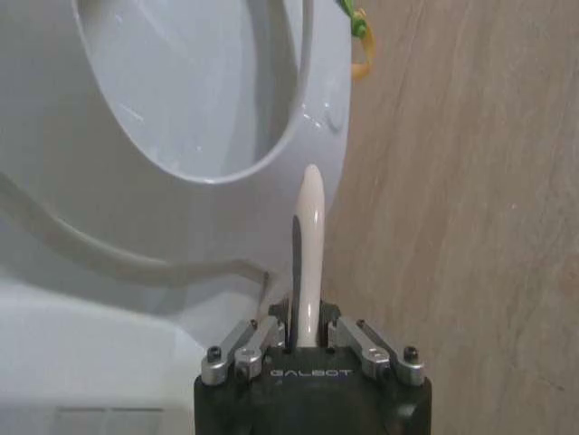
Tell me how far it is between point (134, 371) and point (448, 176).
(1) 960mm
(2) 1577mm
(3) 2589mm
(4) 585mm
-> 4
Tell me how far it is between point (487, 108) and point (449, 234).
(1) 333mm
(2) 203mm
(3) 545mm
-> 2
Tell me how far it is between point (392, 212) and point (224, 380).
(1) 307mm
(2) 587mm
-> 2
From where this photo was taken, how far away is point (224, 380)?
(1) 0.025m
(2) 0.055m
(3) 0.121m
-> 3
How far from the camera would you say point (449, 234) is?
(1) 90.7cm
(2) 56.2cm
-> 2
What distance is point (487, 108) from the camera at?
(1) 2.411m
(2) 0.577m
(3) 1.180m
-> 2
